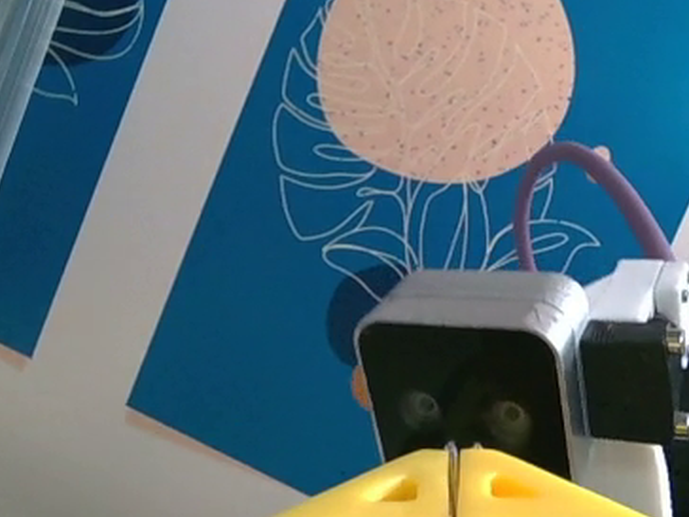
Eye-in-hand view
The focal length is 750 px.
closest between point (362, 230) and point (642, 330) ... Point (642, 330).
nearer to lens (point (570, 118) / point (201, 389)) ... Point (570, 118).
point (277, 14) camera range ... 27.8 inches.
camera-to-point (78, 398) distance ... 31.3 inches.
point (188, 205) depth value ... 29.4 inches.
